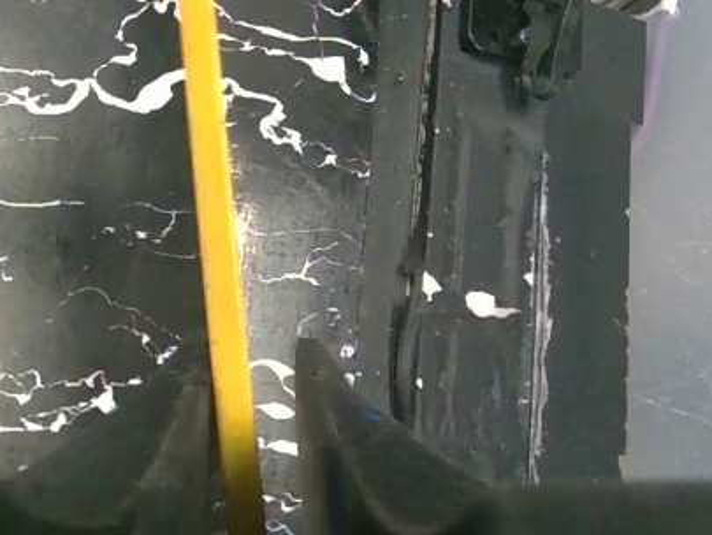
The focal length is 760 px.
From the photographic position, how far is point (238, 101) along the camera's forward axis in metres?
0.347

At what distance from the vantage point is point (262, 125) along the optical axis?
350mm

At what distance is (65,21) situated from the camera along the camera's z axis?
0.320 m

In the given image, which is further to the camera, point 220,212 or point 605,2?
point 605,2

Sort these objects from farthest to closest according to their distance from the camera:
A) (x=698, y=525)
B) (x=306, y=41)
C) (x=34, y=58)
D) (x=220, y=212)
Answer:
(x=306, y=41), (x=34, y=58), (x=220, y=212), (x=698, y=525)

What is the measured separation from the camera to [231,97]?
346mm

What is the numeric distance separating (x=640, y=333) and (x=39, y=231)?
0.305m

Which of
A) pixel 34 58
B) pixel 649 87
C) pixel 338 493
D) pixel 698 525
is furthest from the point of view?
pixel 649 87

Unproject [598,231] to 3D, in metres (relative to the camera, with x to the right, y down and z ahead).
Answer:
(0.126, -0.019, 0.417)

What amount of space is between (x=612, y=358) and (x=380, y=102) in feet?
0.580

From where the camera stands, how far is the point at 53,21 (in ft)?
1.042

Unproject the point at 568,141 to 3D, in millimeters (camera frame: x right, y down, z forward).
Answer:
(112, -67, 419)

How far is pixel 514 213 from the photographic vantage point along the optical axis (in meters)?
0.401

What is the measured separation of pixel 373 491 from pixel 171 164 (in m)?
0.277

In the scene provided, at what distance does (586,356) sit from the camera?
0.401 metres

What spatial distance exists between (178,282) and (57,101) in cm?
9.4

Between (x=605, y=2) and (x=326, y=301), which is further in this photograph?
(x=605, y=2)

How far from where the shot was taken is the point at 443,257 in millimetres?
383

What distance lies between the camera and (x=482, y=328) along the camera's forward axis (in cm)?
38.3

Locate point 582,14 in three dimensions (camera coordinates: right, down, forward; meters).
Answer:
(0.124, -0.140, 0.436)

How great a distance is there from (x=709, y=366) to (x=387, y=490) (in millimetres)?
403

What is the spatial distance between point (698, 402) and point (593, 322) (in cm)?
7.7

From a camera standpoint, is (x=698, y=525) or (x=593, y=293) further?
(x=593, y=293)
